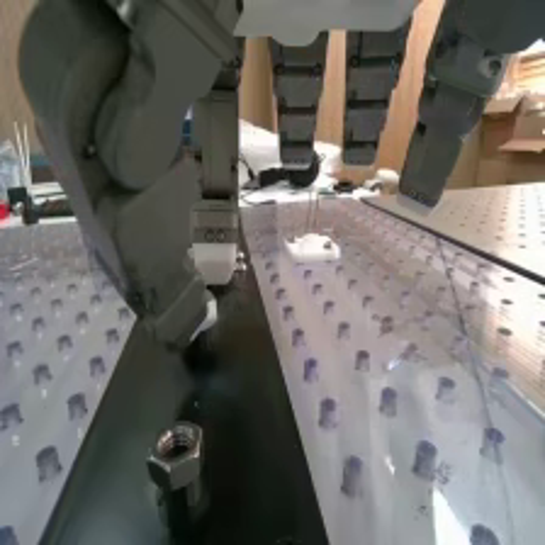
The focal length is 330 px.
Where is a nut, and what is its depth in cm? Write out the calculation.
Pixel: (173, 461)
Endpoints: (155, 447), (200, 465)
Size in pixels = sqrt((200 - 155)^2 + (465 - 447)^2) = 48 px
Real size: about 1.2 cm
Distance from the camera = focal length * real size / size in pixels = 330 * 1.2 / 48 = 8.2 cm
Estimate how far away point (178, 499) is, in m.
0.082
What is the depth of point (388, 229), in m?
0.340
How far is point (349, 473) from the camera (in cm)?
10.3
